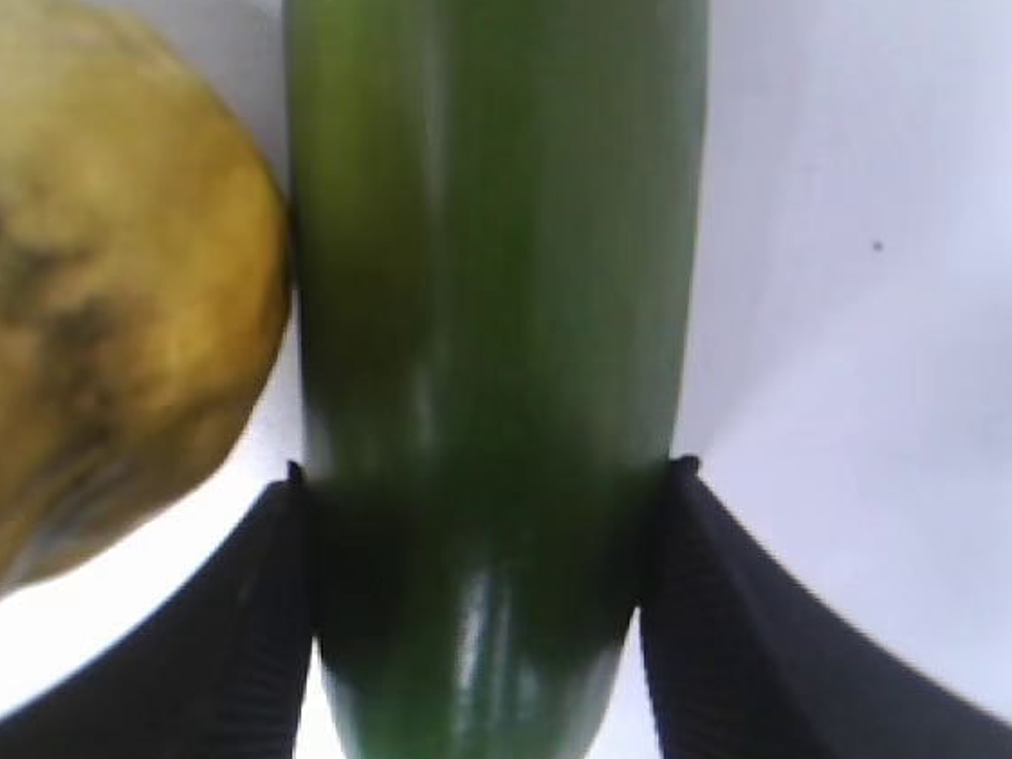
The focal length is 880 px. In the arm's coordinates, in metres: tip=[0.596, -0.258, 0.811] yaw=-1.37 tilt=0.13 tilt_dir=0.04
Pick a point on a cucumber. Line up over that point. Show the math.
Cucumber: pixel (491, 267)
Spot straight below the gripper: (478, 529)
Gap right in the picture ~ 0.001 m
Gap up in the picture ~ 0.041 m
Picture right, in the arm's axes = (cos(yaw), sin(yaw)) = (cos(-1.37), sin(-1.37)) = (0.199, -0.980)
Picture up, in the arm's axes = (-sin(yaw), cos(yaw)) = (0.980, 0.199)
Move = gap right * picture right + gap up * picture up = 0.001 * (0.199, -0.980) + 0.041 * (0.980, 0.199) = (0.040, 0.007) m
Goal = tip + move = (0.596, -0.258) + (0.040, 0.007) = (0.636, -0.251) m
Distance to move = sqrt(0.040**2 + 0.007**2) = 0.041 m
Lined up before moving (within 0.02 m)? 0.041 >= 0.02, so no
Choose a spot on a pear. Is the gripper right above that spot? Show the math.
Pear: pixel (69, 305)
Spot straight below the gripper: (478, 529)
Gap right in the picture ~ -0.034 m
Gap up in the picture ~ 0.042 m
Picture right, in the arm's axes = (cos(yaw), sin(yaw)) = (cos(-1.37), sin(-1.37)) = (0.199, -0.980)
Picture up, in the arm's axes = (-sin(yaw), cos(yaw)) = (0.980, 0.199)
Move = gap right * picture right + gap up * picture up = -0.034 * (0.199, -0.980) + 0.042 * (0.980, 0.199) = (0.034, 0.042) m
Goal = tip + move = (0.596, -0.258) + (0.034, 0.042) = (0.630, -0.216) m
Distance to move = sqrt(0.034**2 + 0.042**2) = 0.054 m
Lined up (within 0.02 m)? 0.054 >= 0.02, so no
